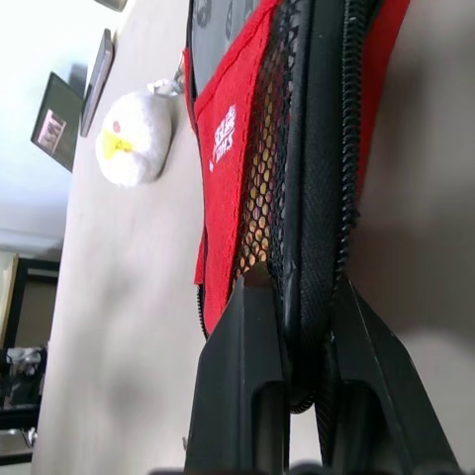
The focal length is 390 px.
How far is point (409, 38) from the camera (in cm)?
12.4
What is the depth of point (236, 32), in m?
0.15
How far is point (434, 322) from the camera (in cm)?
10.1
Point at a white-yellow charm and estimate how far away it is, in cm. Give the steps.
Location: (136, 136)
Endpoints: (119, 184), (150, 92)
Span in pixels = √((150 - 119)² + (184 - 92)²) = 97 px
True span ≈ 7.7 cm
Depth = focal length × true span / span in pixels = 390 × 7.7 / 97 = 31.0 cm
